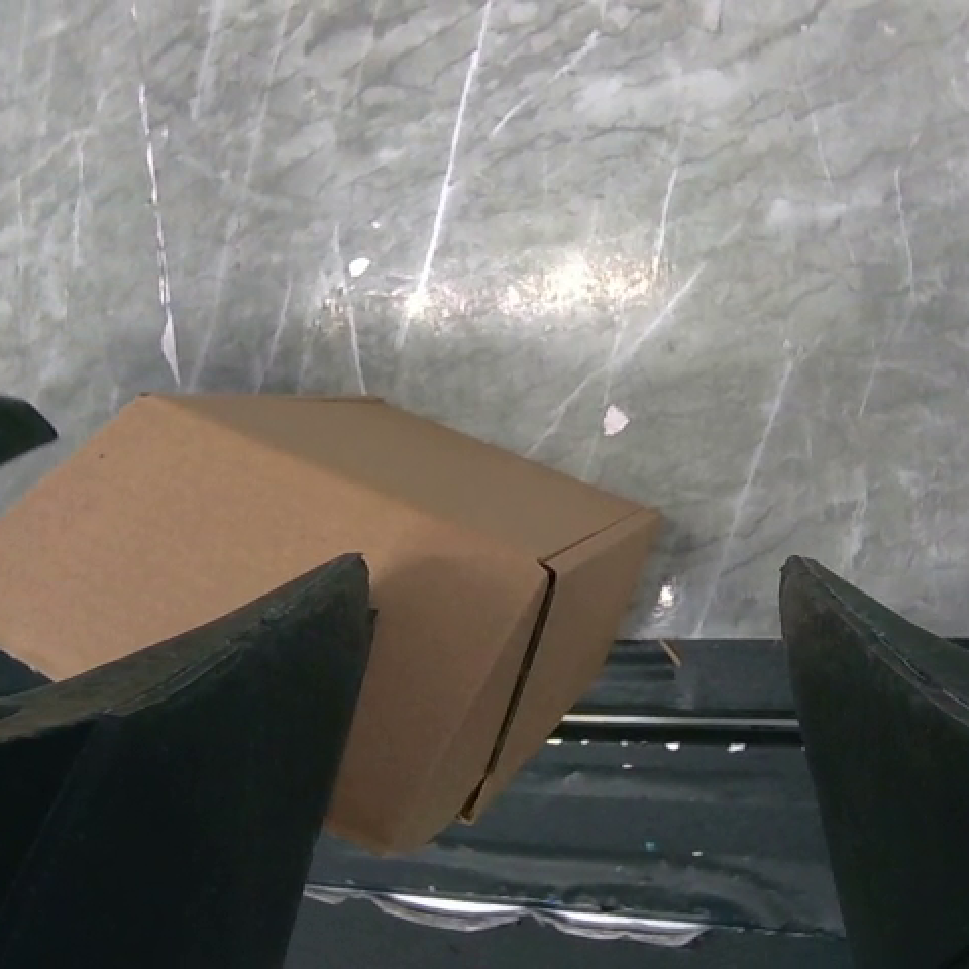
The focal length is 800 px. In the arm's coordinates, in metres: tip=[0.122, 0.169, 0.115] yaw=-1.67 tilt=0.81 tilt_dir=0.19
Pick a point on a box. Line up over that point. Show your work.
Box: pixel (285, 546)
Spot straight below the gripper: (688, 504)
Error right in the image ≈ -0.062 m
Error up in the image ≈ 0.003 m
Image right, in the arm's axes = (cos(yaw), sin(yaw)) = (cos(-1.67), sin(-1.67)) = (-0.099, -0.995)
Image up, in the arm's axes = (-sin(yaw), cos(yaw)) = (0.995, -0.099)
Move = error right * image right + error up * image up = -0.062 * (-0.099, -0.995) + 0.003 * (0.995, -0.099) = (0.009, 0.061) m
New position = tip + move = (0.122, 0.169) + (0.009, 0.061) = (0.131, 0.230) m
Length of the move = sqrt(0.009^2 + 0.061^2) = 0.062 m
Already lined up (within 0.02 m)? 0.062 >= 0.02, so no
